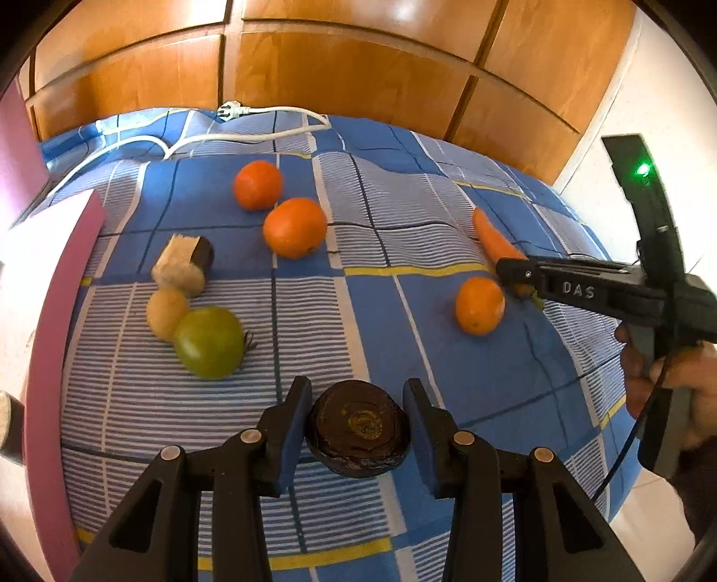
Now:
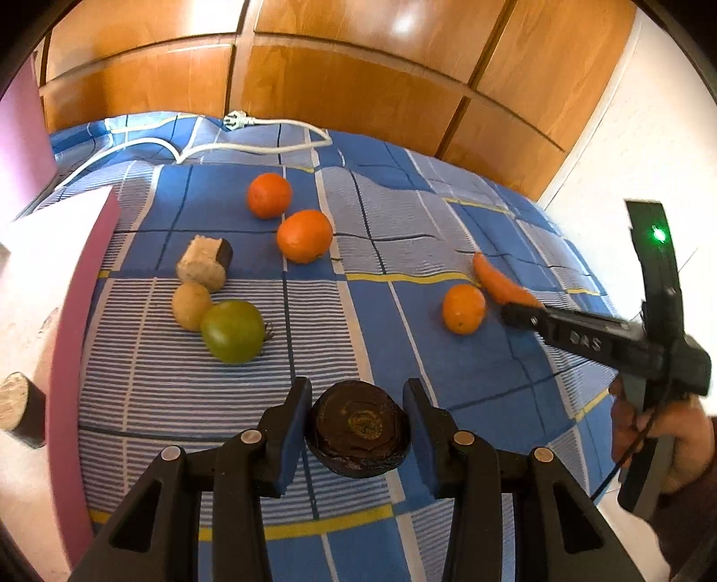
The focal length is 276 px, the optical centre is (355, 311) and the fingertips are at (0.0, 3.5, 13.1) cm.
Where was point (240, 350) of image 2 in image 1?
[216, 364]
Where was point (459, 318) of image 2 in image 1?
[474, 316]
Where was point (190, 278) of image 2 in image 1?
[166, 283]
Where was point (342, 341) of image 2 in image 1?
[338, 349]
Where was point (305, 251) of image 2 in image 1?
[294, 245]
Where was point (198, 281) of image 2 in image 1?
[175, 286]
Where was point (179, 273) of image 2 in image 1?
[155, 277]
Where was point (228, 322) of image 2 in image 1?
[202, 333]
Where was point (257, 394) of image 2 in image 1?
[238, 413]
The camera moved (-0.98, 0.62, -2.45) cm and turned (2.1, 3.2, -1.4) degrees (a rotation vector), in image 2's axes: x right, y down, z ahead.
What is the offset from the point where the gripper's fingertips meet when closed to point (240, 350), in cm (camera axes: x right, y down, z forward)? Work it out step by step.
In image 1: (216, 364)
Lens distortion: too large to triangulate
Depth by eye ≈ 12.5 cm
Right of the camera ≈ -5.6 cm
Down from the camera ≈ 1.9 cm
From the fingertips = (right, down, depth) - fingertips = (-5.6, 1.9, 12.5) - (0.0, 3.5, 13.1) = (-5.6, -1.6, -0.6) cm
Between the fingers? no
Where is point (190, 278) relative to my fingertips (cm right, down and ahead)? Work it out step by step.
In image 1: (166, 283)
Lens distortion: too large to triangulate
Depth by eye ≈ 14.0 cm
Right of the camera ≈ -9.7 cm
Down from the camera ≈ -2.0 cm
From the fingertips = (right, down, depth) - fingertips = (-9.7, -2.0, 14.0) - (0.0, 3.5, 13.1) = (-9.7, -5.5, 0.9) cm
Between the fingers? no
